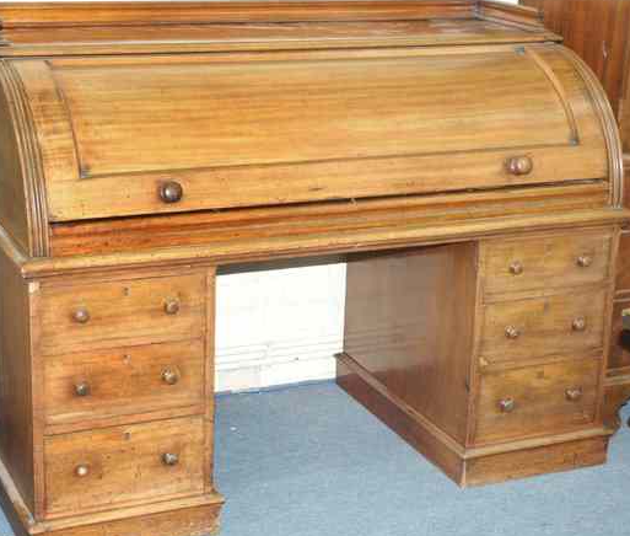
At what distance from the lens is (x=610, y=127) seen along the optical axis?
334 centimetres

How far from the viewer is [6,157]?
2816 millimetres

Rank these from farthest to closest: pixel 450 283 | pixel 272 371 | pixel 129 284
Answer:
pixel 272 371
pixel 450 283
pixel 129 284

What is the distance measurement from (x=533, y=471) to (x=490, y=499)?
8.4 inches

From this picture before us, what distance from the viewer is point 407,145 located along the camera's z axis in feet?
10.2

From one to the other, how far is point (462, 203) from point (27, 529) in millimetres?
1392

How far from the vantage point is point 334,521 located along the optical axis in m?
3.23

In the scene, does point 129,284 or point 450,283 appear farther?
point 450,283

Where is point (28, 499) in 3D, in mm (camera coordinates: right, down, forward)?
(-716, 579, 2992)

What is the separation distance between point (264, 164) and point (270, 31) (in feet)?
2.13

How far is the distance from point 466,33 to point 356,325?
42.0 inches

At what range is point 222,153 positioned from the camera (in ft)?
9.54

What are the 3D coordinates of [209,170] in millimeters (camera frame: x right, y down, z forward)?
(-254, -235, 2882)

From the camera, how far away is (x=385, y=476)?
3488 millimetres

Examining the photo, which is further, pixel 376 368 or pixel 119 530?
pixel 376 368

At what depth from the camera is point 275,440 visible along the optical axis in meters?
3.69

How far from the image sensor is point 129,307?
2881mm

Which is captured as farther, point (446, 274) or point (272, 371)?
point (272, 371)

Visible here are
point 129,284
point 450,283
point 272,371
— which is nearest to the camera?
point 129,284

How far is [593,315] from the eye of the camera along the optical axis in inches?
136

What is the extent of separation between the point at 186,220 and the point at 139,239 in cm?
12

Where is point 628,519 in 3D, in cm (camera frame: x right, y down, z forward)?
(86, 69, 332)

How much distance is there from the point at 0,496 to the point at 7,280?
64 cm
